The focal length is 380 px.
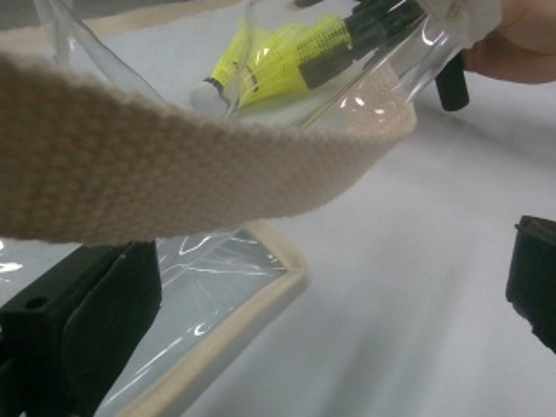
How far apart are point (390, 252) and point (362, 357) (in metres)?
0.07

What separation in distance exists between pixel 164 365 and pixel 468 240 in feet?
0.59

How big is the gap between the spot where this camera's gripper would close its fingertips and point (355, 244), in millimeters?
102

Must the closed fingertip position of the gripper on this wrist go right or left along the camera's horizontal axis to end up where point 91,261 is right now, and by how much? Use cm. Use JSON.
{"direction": "left", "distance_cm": 4.9}

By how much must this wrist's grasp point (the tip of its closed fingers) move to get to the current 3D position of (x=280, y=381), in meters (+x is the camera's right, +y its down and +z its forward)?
(-0.014, 0.061, 0.037)

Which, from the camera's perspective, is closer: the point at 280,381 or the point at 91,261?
the point at 91,261

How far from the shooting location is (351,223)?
0.730ft

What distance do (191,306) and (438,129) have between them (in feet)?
0.84

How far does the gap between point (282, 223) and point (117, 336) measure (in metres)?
0.15

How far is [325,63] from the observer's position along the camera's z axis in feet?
0.93

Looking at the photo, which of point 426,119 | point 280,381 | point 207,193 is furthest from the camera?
point 426,119

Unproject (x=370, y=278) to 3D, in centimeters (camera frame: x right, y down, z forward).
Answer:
(4.8, 3.6, 19.3)

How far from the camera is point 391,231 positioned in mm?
220

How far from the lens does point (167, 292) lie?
0.563ft

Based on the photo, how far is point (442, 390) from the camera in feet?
0.50

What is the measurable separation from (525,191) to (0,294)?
31.9cm

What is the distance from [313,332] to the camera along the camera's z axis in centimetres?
16.7

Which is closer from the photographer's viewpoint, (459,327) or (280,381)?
(280,381)

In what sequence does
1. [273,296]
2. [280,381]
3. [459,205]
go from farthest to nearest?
[459,205]
[273,296]
[280,381]

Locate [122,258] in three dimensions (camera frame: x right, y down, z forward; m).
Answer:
(-0.030, 0.009, 0.073)

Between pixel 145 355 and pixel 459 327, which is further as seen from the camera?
pixel 459 327

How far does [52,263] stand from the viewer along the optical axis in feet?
0.59

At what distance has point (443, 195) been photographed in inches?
9.93

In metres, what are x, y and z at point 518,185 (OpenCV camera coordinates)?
(0.180, -0.018, 0.272)

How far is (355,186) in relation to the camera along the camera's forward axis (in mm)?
247

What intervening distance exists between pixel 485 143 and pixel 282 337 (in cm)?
25.3

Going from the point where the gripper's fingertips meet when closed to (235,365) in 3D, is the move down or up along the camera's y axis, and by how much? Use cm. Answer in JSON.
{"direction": "down", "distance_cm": 5.6}
